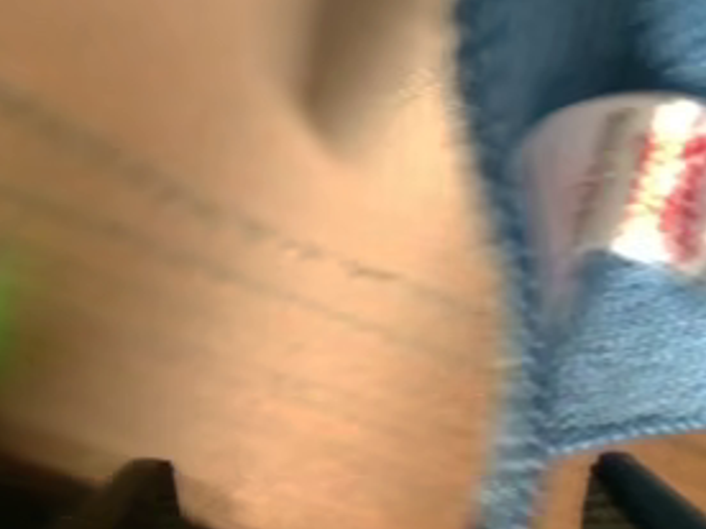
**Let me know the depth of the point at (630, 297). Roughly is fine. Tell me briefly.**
Its depth is about 10cm.

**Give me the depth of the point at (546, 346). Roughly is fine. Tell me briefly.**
About 10cm from the camera.

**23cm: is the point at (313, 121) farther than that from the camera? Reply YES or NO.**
NO

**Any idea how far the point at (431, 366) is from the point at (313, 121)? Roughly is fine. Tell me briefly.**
Best guess: 5cm.

